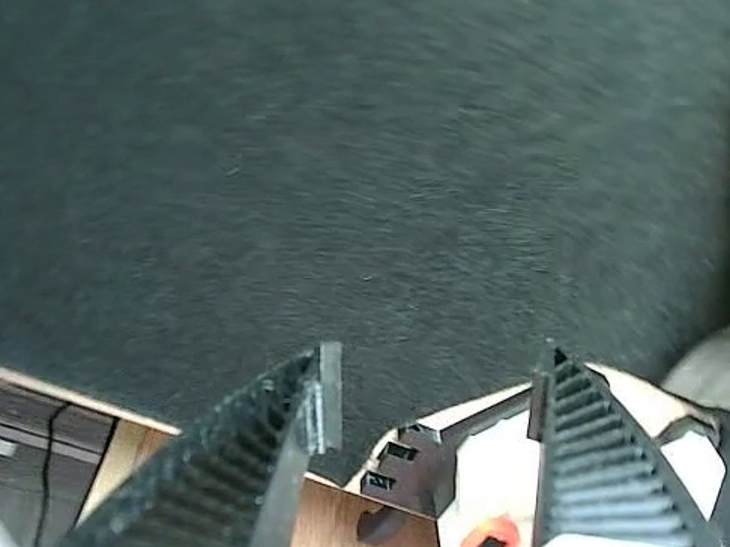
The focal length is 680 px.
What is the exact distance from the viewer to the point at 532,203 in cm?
19.2

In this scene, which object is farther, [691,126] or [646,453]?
[691,126]

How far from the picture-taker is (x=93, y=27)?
16.9 cm

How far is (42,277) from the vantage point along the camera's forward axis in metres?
0.196

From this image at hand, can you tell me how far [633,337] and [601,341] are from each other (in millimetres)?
10

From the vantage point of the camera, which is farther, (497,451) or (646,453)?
(497,451)

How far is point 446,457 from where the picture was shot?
0.220 m

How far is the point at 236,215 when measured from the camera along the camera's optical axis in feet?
0.624

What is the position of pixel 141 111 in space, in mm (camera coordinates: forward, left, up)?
(178, 57, 41)

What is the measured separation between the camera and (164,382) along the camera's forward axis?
0.212m

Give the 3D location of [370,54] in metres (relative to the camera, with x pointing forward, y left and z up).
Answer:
(0.174, -0.001, 0.056)

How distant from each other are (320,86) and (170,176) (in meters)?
0.047

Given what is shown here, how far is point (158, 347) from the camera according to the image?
207mm

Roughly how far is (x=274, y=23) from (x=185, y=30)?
0.86 inches

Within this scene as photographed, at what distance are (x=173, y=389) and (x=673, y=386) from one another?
0.161 metres

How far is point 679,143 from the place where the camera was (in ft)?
0.610

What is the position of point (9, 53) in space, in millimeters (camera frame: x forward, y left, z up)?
(172, 87, 54)

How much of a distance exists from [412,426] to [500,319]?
0.045 m

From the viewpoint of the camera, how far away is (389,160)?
0.185m

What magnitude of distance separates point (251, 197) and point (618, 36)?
10.5 centimetres

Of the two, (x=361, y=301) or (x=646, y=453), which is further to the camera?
(x=361, y=301)
